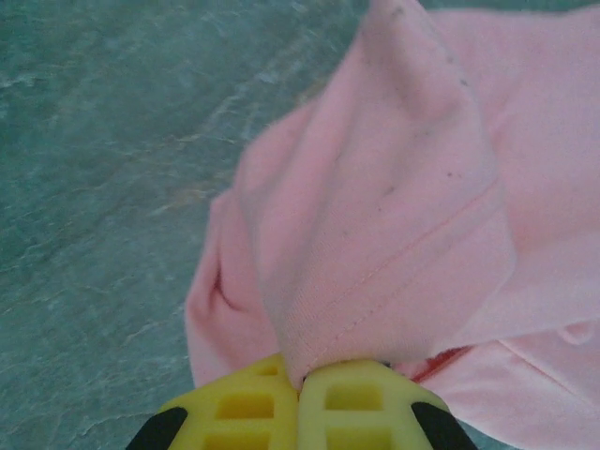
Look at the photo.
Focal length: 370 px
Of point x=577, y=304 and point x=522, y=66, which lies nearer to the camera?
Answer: Point x=577, y=304 is in front.
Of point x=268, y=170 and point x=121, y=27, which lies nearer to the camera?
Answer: Point x=268, y=170 is in front.
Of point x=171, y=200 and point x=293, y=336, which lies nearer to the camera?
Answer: Point x=293, y=336 is in front.
